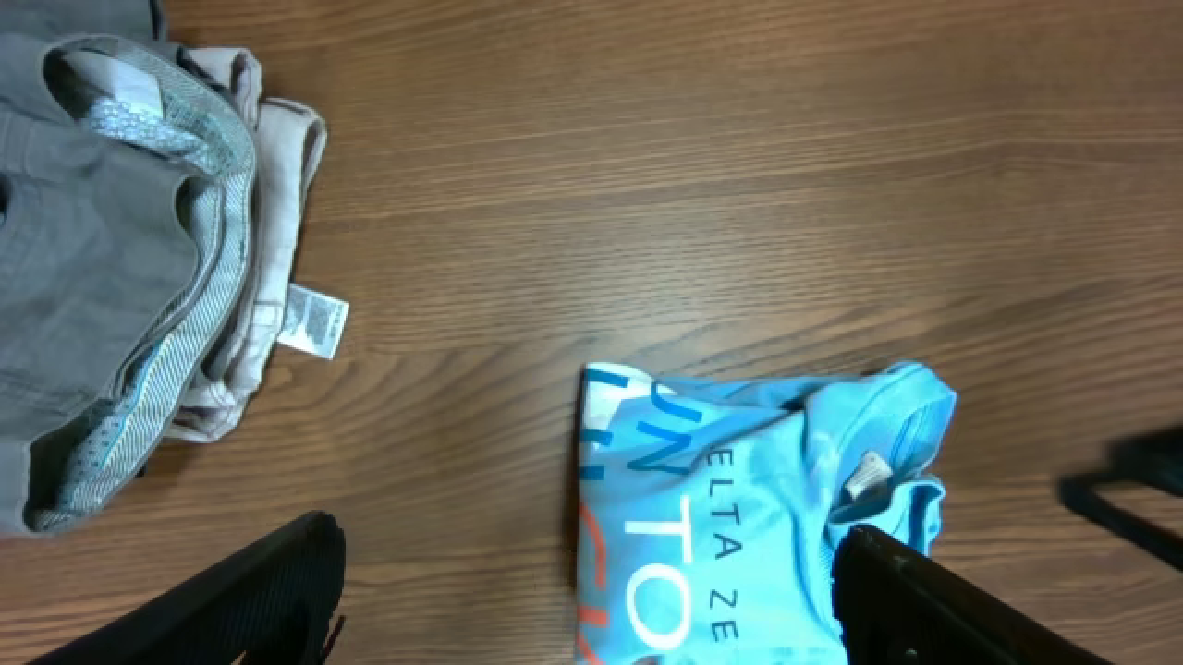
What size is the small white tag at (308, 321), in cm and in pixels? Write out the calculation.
Physical size: about 3.6 cm
Edge pixels: (285, 313), (341, 332)
Size in pixels = sqrt((341 - 285)^2 + (332 - 313)^2) = 59 px
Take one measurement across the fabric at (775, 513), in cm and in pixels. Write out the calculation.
Physical size: about 18.1 cm
Edge pixels: (579, 513), (938, 513)
Size in pixels = 938 - 579 = 359 px
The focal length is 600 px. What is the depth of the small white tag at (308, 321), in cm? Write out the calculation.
Depth = focal length * physical size / size in pixels = 600 * 3.6 / 59 = 36.6 cm
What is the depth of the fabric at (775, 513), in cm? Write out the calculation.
Depth = focal length * physical size / size in pixels = 600 * 18.1 / 359 = 30.3 cm
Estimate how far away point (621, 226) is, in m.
0.39
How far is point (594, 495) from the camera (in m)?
0.31
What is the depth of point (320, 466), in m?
0.36
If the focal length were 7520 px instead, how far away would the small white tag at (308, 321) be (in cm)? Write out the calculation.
Depth = focal length * physical size / size in pixels = 7520 * 3.6 / 59 = 458.8 cm
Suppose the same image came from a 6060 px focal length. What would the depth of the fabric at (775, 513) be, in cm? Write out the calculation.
Depth = focal length * physical size / size in pixels = 6060 * 18.1 / 359 = 305.5 cm
